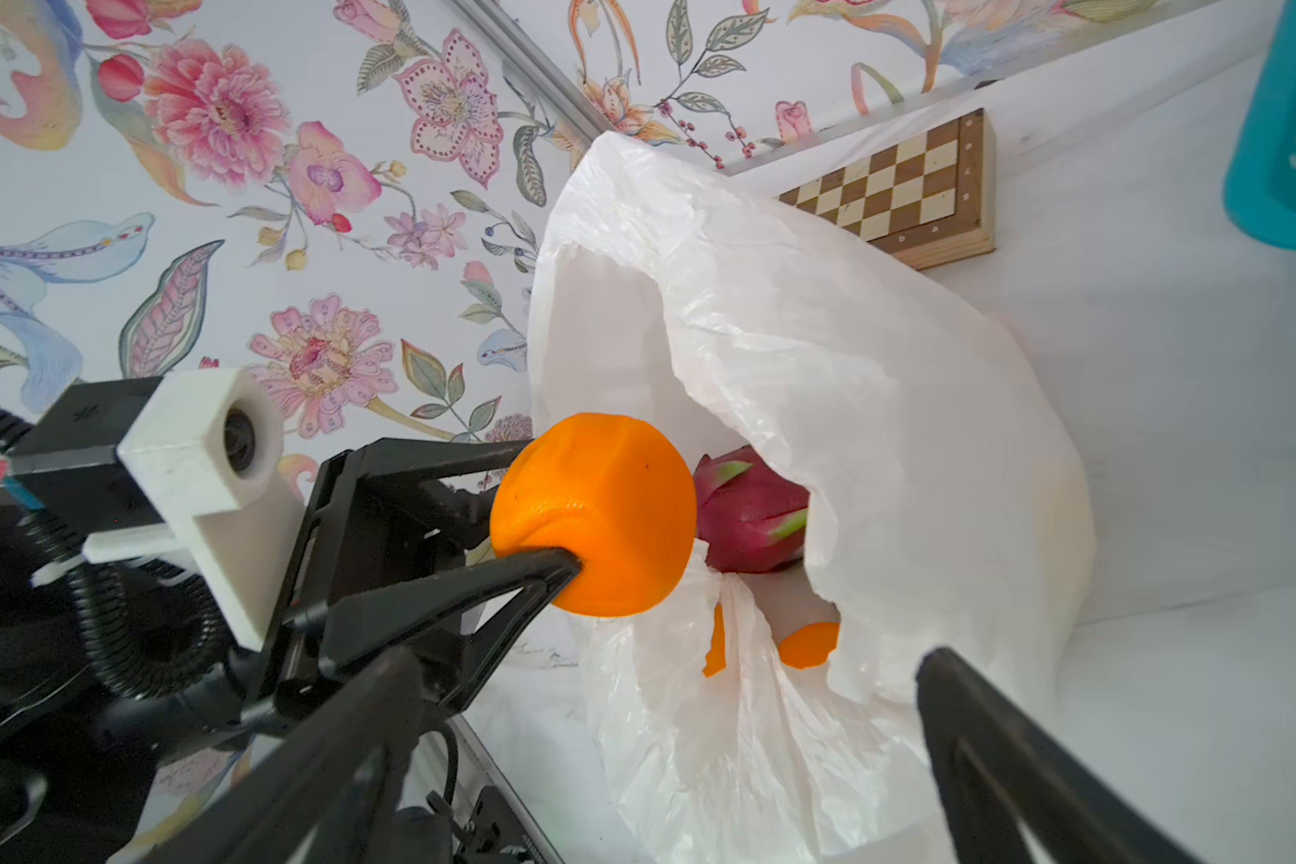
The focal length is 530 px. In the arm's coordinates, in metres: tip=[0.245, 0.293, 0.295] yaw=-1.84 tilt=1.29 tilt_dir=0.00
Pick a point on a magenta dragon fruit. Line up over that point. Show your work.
Magenta dragon fruit: at (752, 506)
Going straight down, the gripper lands at: (1055, 793)
Offset right in the image ~ -0.104 m
Offset up in the image ~ 0.154 m
Image right, in the arm's axes = (cos(yaw), sin(yaw)) = (cos(-1.84), sin(-1.84)) = (-0.266, -0.964)
Image up, in the arm's axes = (-sin(yaw), cos(yaw)) = (0.964, -0.266)
Move = offset right * image right + offset up * image up = -0.104 * (-0.266, -0.964) + 0.154 * (0.964, -0.266) = (0.176, 0.059) m
New position = tip + move = (0.245, 0.293) + (0.176, 0.059) = (0.421, 0.352) m
Distance to move = sqrt(0.176**2 + 0.059**2) = 0.186 m
Lined up before the move (within 0.02 m)? 0.186 >= 0.02, so no
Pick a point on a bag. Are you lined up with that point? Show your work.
Bag: at (720, 318)
Going straight down, the gripper lands at: (1055, 793)
Offset right in the image ~ -0.002 m
Offset up in the image ~ 0.120 m
Image right, in the arm's axes = (cos(yaw), sin(yaw)) = (cos(-1.84), sin(-1.84)) = (-0.266, -0.964)
Image up, in the arm's axes = (-sin(yaw), cos(yaw)) = (0.964, -0.266)
Move = offset right * image right + offset up * image up = -0.002 * (-0.266, -0.964) + 0.120 * (0.964, -0.266) = (0.116, -0.030) m
New position = tip + move = (0.245, 0.293) + (0.116, -0.030) = (0.361, 0.263) m
Distance to move = sqrt(0.116**2 + (-0.030)**2) = 0.120 m
Lined up (within 0.02 m)? 0.120 >= 0.02, so no
